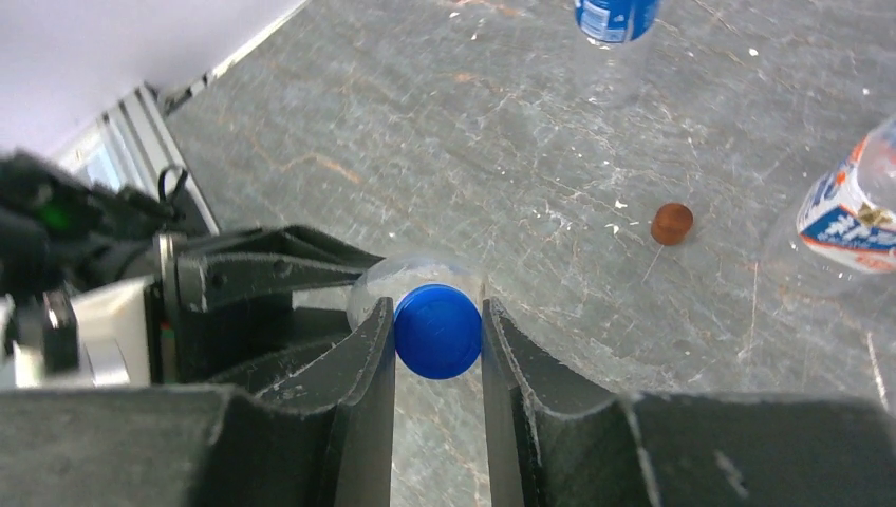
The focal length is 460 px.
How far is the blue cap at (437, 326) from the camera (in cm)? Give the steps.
True size ≈ 2.9 cm
Opposite edges: (437, 284), (437, 378)
Size in the image = 378 − 284 = 94 px
Distance = focal length × true size / size in the image = 460 × 2.9 / 94 = 14.2 cm
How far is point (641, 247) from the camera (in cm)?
40.9
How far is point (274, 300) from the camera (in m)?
0.24
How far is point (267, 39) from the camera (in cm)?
62.2
